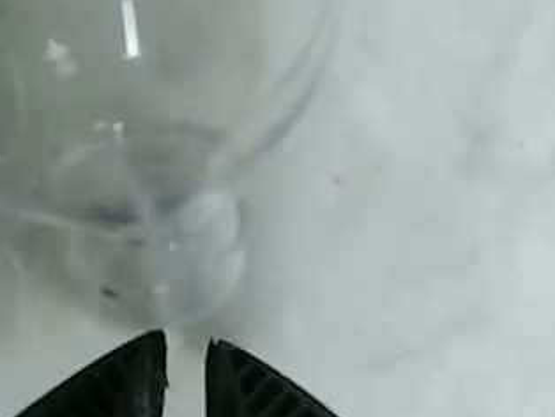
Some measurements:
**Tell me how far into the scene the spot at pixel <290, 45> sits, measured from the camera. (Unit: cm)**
9.5 cm

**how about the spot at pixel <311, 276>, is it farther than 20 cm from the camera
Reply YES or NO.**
NO

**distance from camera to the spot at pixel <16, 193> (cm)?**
11.0 cm

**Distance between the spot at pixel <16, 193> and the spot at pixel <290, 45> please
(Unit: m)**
0.044 m

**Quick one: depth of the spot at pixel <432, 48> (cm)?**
9.4 cm

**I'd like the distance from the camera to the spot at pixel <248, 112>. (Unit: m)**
0.100 m

